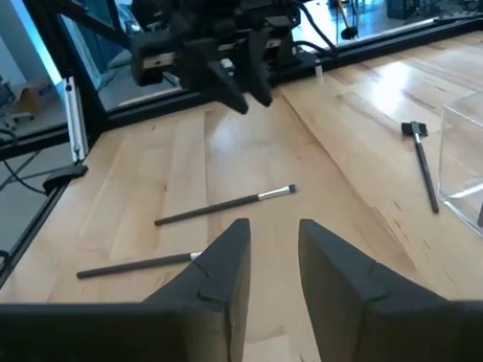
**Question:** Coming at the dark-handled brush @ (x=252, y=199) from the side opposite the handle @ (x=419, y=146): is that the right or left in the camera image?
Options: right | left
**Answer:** left

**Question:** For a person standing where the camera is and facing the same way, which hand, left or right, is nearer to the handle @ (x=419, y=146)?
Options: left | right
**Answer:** right

